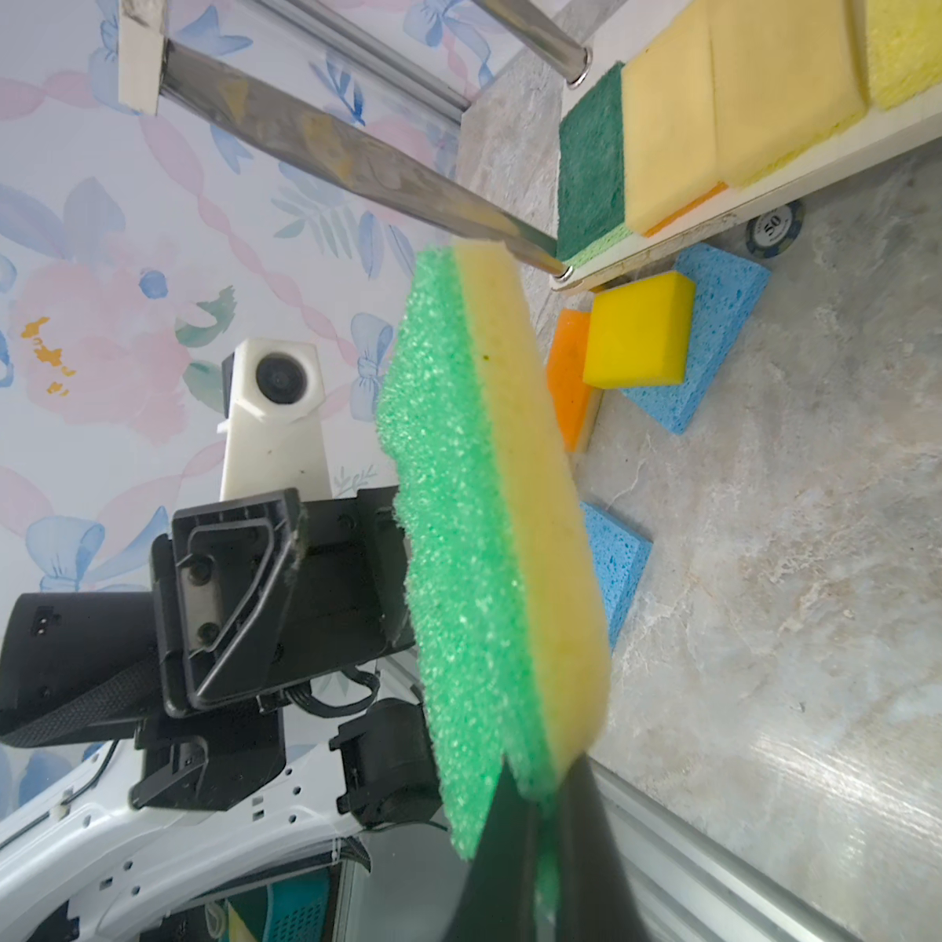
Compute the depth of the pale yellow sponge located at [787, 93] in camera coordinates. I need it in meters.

0.268 meters.

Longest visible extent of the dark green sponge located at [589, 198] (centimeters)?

11.8 centimeters.

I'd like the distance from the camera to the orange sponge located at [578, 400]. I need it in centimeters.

46.5 centimeters.

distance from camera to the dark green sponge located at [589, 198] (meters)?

0.383 meters.

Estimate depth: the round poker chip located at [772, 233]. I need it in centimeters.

35.5 centimeters.

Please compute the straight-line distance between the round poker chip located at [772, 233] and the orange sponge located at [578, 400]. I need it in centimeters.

19.0 centimeters.

